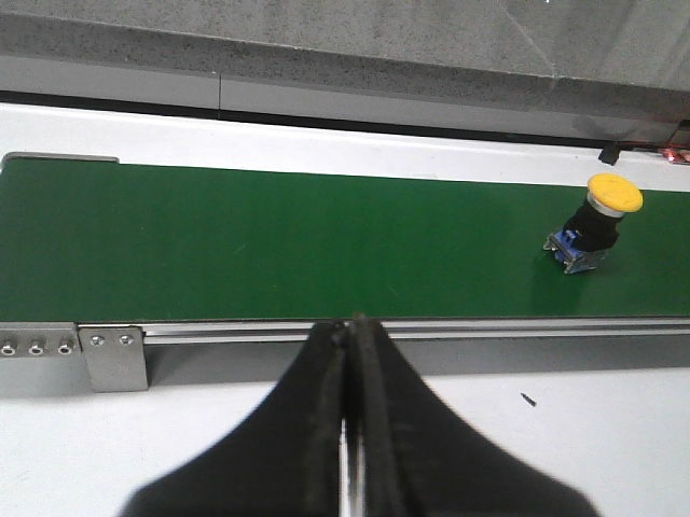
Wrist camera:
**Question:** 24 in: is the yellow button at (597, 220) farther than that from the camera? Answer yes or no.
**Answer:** No.

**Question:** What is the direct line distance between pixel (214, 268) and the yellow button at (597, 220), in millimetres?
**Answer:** 268 mm.

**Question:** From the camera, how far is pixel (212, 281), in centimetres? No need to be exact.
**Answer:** 34 cm.

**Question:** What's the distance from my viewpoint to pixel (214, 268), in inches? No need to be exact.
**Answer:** 14 in.

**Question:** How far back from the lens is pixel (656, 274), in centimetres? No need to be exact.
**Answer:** 42 cm.

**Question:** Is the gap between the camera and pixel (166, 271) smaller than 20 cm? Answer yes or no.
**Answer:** No.

